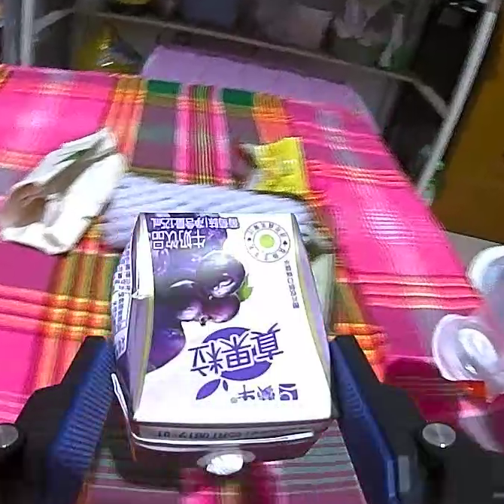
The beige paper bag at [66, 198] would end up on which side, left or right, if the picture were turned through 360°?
left
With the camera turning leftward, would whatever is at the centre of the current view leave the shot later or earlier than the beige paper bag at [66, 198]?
earlier
